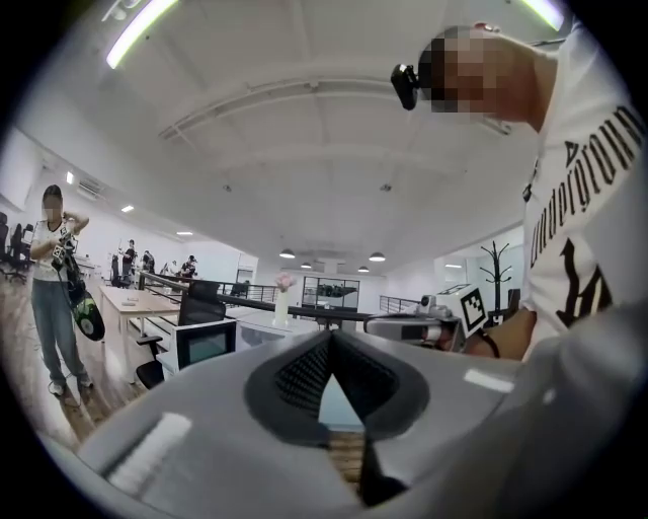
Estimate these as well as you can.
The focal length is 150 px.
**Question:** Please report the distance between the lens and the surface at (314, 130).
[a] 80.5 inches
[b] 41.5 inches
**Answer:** a

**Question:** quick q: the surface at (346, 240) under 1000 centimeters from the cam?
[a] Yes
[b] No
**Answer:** a

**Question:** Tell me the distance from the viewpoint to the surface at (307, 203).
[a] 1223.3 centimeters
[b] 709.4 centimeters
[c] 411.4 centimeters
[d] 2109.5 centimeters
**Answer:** c

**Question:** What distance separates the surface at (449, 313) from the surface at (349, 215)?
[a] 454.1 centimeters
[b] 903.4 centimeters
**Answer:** a

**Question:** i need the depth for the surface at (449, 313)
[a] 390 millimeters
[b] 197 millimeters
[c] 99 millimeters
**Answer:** b

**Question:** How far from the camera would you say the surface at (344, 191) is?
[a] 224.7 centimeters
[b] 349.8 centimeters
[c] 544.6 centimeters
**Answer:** b

